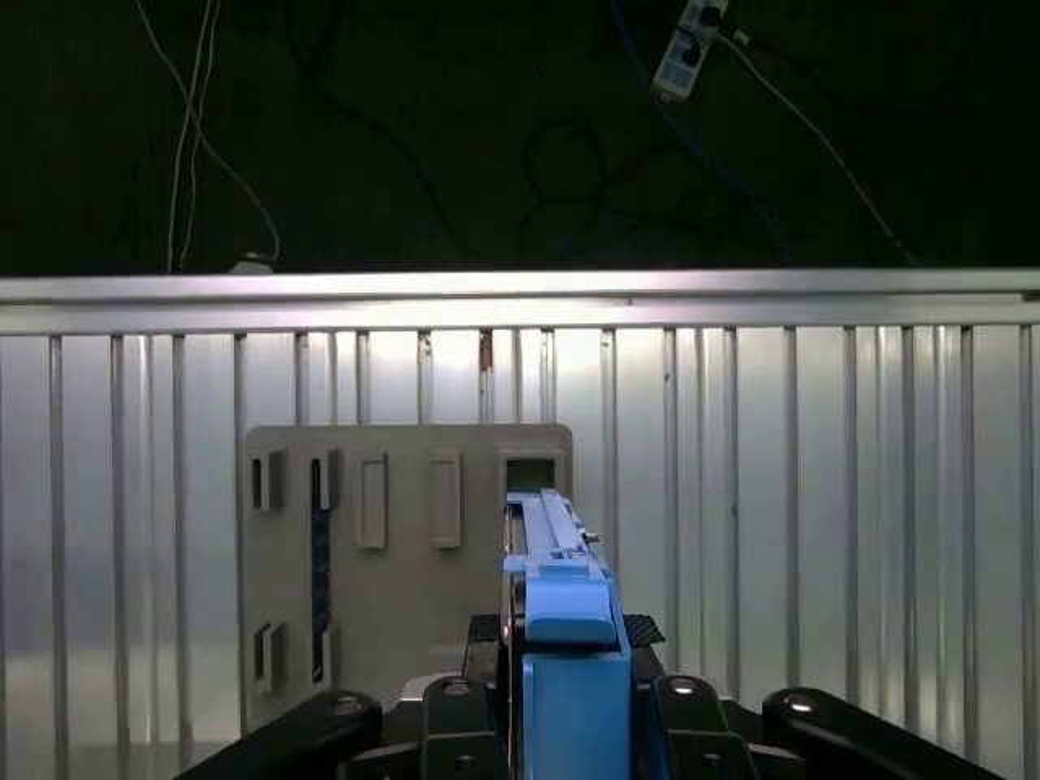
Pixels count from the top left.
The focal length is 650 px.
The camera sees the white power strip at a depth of 125.1 centimeters.
